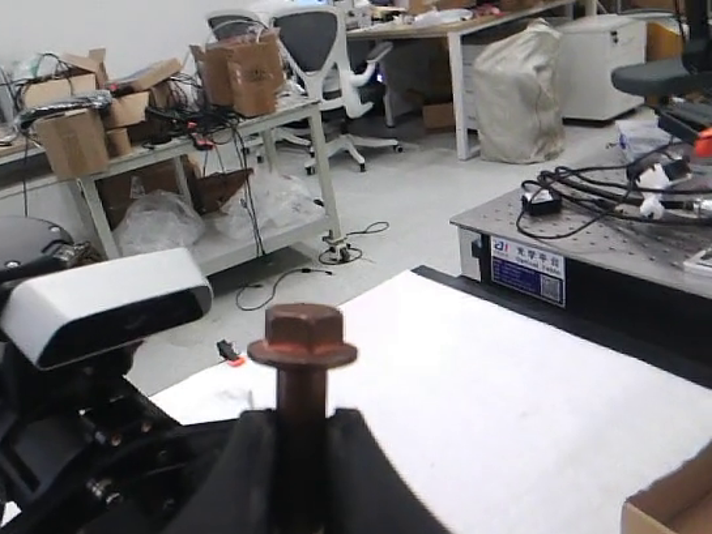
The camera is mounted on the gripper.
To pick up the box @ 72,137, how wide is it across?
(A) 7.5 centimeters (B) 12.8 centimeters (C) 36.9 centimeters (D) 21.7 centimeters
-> D
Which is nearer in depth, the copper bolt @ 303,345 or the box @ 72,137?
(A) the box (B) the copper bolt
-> B
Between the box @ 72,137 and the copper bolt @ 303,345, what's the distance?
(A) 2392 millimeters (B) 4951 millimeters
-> A
